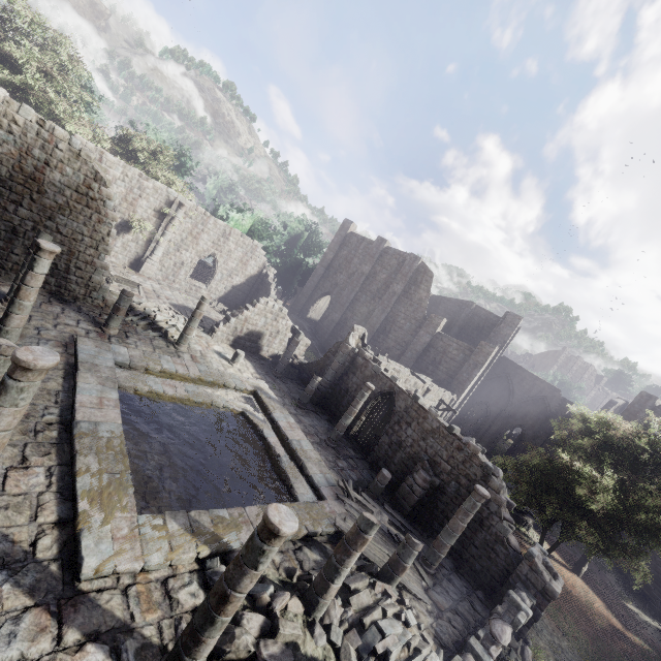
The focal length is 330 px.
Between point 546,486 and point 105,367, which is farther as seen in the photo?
point 546,486

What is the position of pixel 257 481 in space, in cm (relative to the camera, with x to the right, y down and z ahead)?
(-278, 578, 1262)

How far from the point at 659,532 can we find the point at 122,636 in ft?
71.0

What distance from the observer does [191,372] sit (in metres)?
15.8

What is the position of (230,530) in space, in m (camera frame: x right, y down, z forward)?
(-2.80, 5.62, 9.30)

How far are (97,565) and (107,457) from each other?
304 cm

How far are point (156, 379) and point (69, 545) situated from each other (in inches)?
337

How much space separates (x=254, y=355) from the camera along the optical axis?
24.0m

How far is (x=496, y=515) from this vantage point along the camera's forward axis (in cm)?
1424

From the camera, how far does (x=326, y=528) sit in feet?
37.6

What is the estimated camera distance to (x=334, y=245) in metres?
37.4

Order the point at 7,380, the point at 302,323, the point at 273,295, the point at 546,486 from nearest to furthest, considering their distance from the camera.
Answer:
the point at 7,380 < the point at 546,486 < the point at 273,295 < the point at 302,323

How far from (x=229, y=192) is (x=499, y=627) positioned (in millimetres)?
84697

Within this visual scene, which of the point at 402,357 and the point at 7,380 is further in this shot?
the point at 402,357

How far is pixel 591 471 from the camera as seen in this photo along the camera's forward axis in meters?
16.9

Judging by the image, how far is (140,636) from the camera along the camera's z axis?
632cm

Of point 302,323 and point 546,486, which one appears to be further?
point 302,323

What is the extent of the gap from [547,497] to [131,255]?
32.3 meters

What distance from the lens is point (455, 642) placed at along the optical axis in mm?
10648

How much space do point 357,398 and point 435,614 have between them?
29.5ft

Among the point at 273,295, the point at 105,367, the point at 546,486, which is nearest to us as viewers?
the point at 105,367

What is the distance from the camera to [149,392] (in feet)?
44.9

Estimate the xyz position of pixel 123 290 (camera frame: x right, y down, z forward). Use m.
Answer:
(-9.52, -1.83, 15.19)
